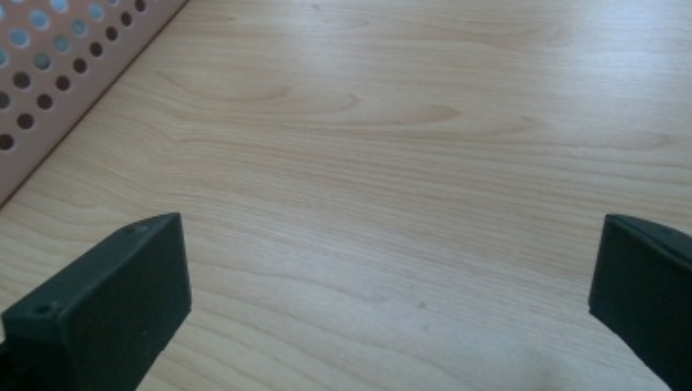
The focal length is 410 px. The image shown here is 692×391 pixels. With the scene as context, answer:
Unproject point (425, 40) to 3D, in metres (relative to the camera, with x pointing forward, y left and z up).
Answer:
(0.223, -0.043, 0.084)

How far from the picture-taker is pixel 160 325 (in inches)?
3.06

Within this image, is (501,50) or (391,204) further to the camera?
(501,50)

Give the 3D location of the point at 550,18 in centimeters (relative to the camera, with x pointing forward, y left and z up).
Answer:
(21.1, -10.6, 9.2)

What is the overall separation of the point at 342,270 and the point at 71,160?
0.588 ft

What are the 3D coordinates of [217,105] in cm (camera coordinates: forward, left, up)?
(23.3, 7.2, 5.0)

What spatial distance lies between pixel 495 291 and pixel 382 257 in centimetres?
4.3

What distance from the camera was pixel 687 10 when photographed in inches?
7.56

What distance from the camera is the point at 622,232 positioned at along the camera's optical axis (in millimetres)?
78

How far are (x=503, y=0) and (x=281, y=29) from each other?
13.2 cm

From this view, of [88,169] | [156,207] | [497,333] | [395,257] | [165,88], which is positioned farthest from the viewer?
[165,88]

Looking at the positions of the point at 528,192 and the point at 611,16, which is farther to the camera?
the point at 611,16

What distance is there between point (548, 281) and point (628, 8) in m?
0.154

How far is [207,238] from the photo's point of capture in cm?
18.3

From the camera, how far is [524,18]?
0.705 feet

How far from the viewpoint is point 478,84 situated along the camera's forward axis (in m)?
0.196

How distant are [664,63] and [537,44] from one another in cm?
5.4

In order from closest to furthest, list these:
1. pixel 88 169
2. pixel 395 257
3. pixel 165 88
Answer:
pixel 395 257 → pixel 88 169 → pixel 165 88

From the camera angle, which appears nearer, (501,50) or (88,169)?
(501,50)

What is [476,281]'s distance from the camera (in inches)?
5.69

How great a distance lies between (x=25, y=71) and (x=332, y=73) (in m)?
0.162

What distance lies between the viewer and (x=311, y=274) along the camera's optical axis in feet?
0.529

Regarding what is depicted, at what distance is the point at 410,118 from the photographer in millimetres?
194
